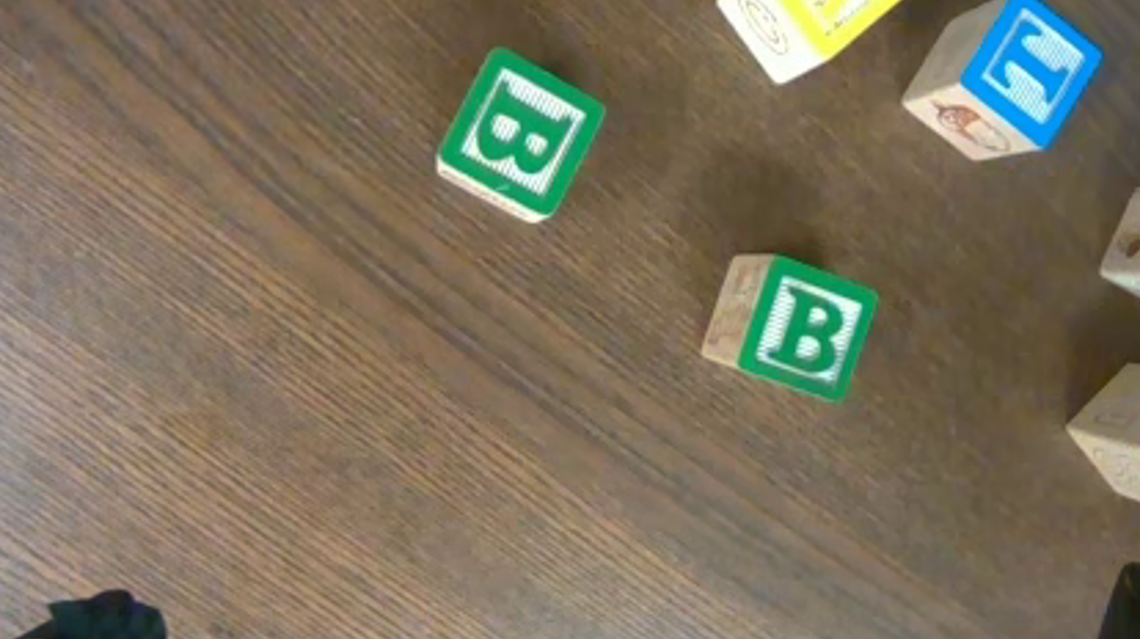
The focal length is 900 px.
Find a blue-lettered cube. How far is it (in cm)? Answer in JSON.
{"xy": [1009, 67], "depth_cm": 22.5}
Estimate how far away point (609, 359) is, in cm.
24.3
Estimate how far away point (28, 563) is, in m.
0.220
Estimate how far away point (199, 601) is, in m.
0.228
